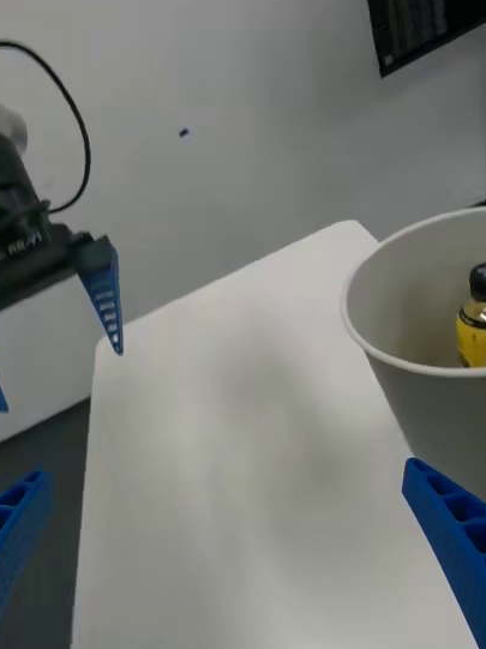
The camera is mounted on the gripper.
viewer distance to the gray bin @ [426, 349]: 0.54m.
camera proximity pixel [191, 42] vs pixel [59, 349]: Pixel [191, 42].
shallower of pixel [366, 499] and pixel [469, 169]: Pixel [366, 499].
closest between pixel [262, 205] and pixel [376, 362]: Pixel [376, 362].
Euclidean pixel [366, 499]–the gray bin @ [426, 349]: 0.18m.
